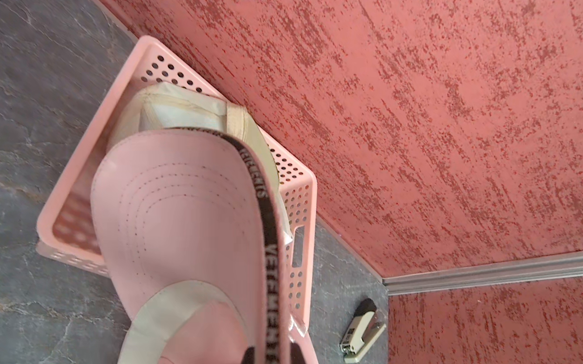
**From where this photo was taken, how far away is the spot at 503,285?**
approx. 71.0 centimeters

**Is the spot at 95,306 nearer the camera than the spot at 445,140, or is it the reverse?**
the spot at 95,306

**How far from the spot at 102,239 is the spot at 18,172?**
approx. 20.3 centimeters

**distance from camera to the spot at 390,114?**
approx. 48.4 centimeters

**If you measured from the camera, would the spot at 273,71 or the spot at 18,172 be closer?**
the spot at 18,172

**What is the distance between the spot at 445,140 and the spot at 390,114, measured point to point?**
approx. 9.8 centimeters

**What's the depth to the spot at 102,239?**
approx. 16.7 centimeters

